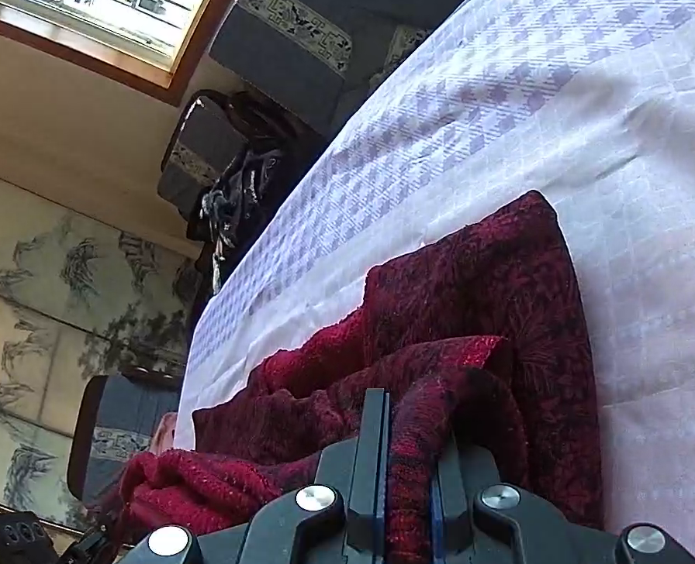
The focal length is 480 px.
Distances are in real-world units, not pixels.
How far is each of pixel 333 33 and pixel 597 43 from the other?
1.134 m

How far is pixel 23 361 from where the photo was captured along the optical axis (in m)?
1.797

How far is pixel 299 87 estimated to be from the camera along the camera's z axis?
1.350 m

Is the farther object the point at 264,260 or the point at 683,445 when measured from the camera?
the point at 264,260

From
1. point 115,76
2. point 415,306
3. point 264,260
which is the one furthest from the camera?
point 115,76

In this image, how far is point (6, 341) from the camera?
176.5cm

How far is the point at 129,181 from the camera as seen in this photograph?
2005 mm

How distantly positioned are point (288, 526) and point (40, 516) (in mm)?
2085

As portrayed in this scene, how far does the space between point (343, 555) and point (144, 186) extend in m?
2.225

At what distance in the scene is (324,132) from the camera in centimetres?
145.3

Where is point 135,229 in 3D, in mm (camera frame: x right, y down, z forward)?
(-1017, -246, 2124)

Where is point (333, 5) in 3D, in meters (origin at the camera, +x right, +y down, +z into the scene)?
(-0.053, -0.728, 1.117)

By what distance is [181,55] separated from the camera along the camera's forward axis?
1.515 m

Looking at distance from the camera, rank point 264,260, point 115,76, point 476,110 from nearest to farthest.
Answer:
1. point 476,110
2. point 264,260
3. point 115,76

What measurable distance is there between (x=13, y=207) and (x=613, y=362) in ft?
7.904

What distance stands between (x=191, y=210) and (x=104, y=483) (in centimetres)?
113.3

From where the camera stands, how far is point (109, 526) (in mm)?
335

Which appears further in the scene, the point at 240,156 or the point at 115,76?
the point at 115,76

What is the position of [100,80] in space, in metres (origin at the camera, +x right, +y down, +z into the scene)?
(-0.984, -0.773, 1.576)

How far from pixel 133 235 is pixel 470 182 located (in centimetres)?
217.1

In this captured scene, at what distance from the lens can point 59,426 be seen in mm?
1840

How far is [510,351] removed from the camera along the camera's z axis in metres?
0.157

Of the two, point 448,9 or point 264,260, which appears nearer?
point 264,260
